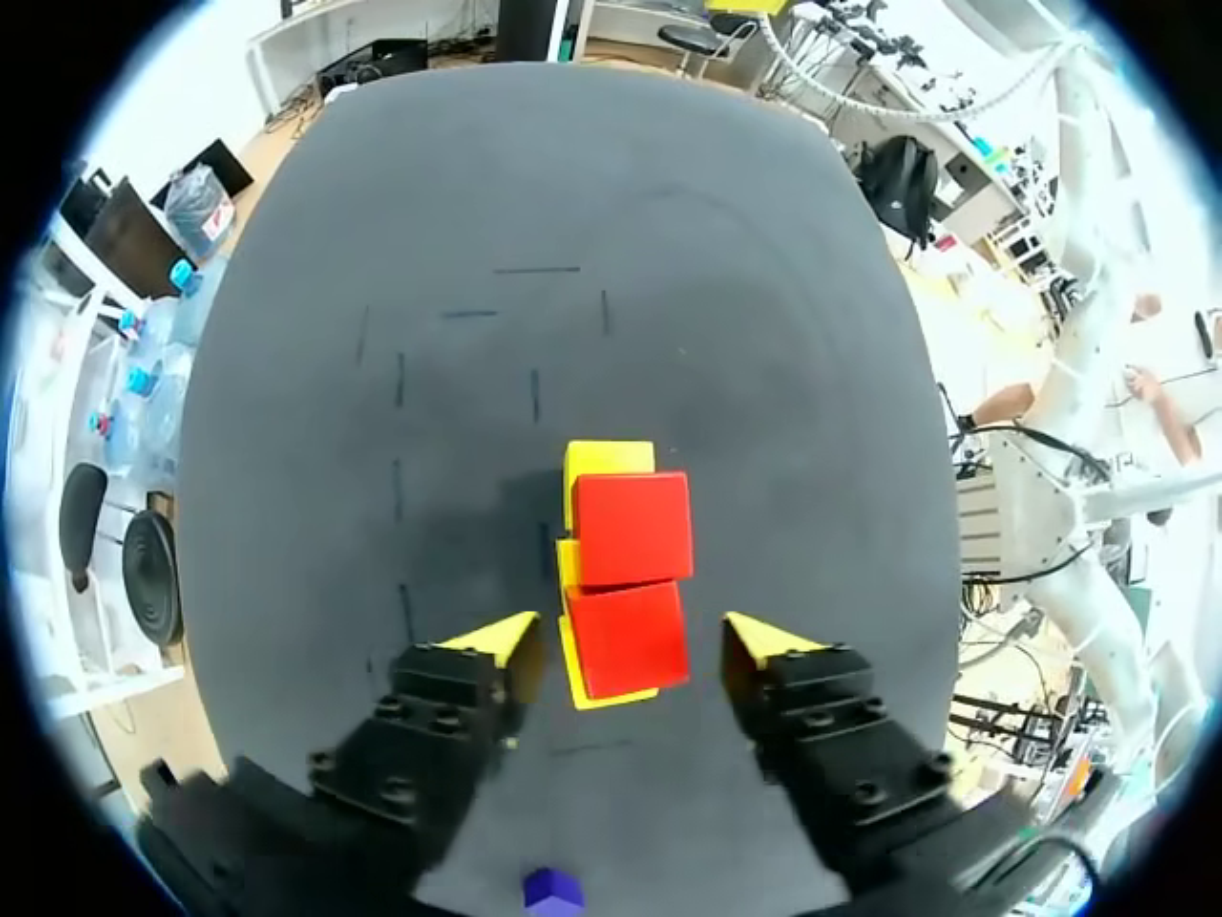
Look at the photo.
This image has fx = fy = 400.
The top red cube at pixel x=631, y=516 is approximately 0.032 m in width.
Relative to the camera, the top red cube at pixel x=631, y=516 sits at a depth of 0.108 m.
